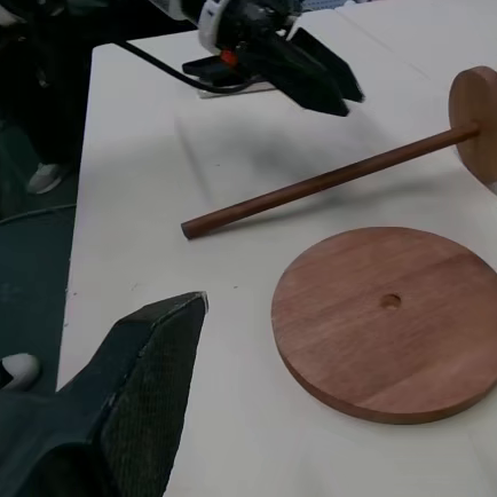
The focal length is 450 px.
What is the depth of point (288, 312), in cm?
26.2
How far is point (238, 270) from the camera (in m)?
0.307
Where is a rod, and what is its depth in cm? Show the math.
Position in the image: (199, 226)
Edges: (183, 232), (478, 126)
Size in the image = √((478 - 183)² + (232 - 126)²) = 313 px
Real size ≈ 23.4 cm
Distance = focal length · real size / size in the image = 450 · 23.4 / 313 = 33.6 cm
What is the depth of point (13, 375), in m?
1.130
